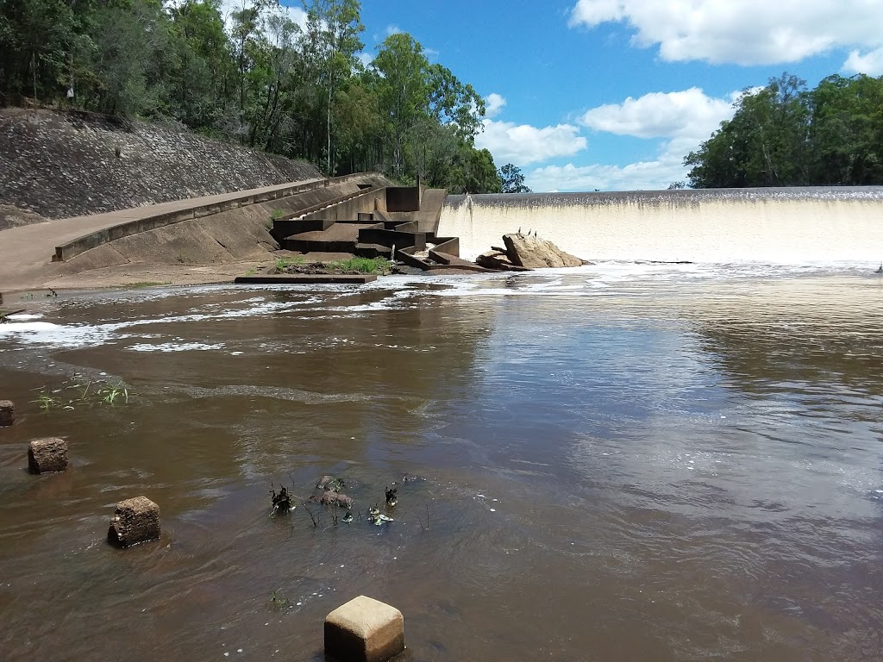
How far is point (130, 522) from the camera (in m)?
2.912
